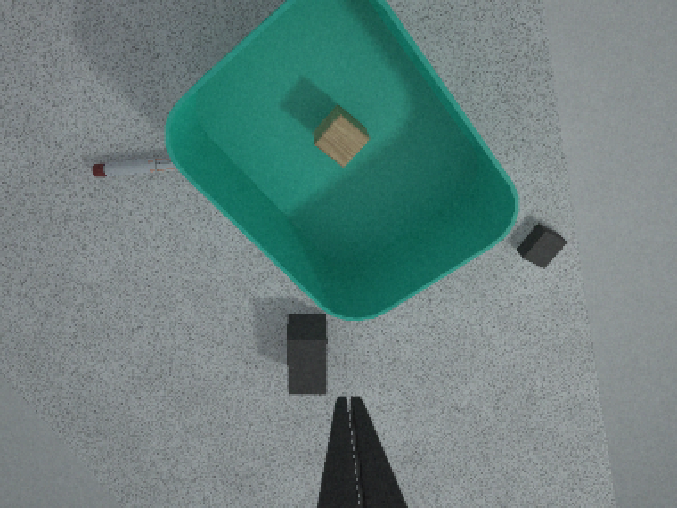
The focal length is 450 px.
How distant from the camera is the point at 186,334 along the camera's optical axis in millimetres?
470

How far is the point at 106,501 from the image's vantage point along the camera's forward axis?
7.097 ft

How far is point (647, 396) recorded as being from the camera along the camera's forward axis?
194.5 cm

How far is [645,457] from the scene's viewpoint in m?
2.155

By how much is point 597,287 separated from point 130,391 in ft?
5.148

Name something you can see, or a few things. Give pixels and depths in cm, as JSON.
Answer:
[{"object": "marker", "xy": [134, 166], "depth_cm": 35.4}, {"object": "block", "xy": [540, 246], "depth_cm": 41.7}, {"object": "cube", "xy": [341, 136], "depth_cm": 32.8}, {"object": "bin", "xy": [319, 205], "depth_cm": 39.4}]

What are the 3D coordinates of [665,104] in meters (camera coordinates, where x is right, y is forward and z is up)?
(0.908, 1.277, 0.425)

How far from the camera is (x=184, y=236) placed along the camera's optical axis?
406 mm

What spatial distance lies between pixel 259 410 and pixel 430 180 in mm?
327

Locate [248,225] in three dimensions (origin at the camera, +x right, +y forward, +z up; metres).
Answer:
(-0.066, 0.325, 0.022)

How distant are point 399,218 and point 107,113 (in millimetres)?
259

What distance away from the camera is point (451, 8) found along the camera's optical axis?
1.025ft

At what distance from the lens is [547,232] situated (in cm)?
40.9

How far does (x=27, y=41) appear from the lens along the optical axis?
0.304 m
